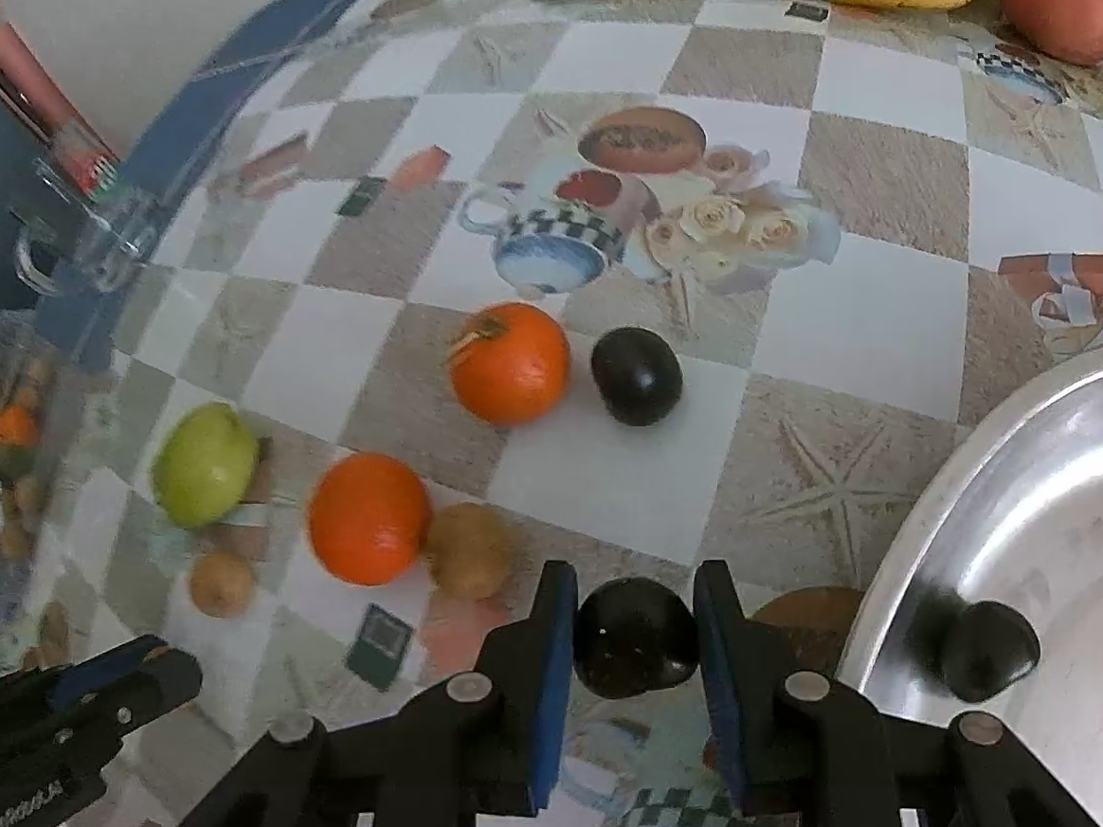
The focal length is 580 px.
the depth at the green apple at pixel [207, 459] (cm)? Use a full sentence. The green apple at pixel [207, 459] appears at a camera distance of 17.0cm.
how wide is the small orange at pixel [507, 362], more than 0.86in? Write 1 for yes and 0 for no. 1
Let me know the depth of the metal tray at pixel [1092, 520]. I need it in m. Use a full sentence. In this image, the depth of the metal tray at pixel [1092, 520] is roughly 0.134m.
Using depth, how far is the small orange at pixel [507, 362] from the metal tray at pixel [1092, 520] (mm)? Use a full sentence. A straight line from the small orange at pixel [507, 362] to the metal tray at pixel [1092, 520] would be 183mm long.
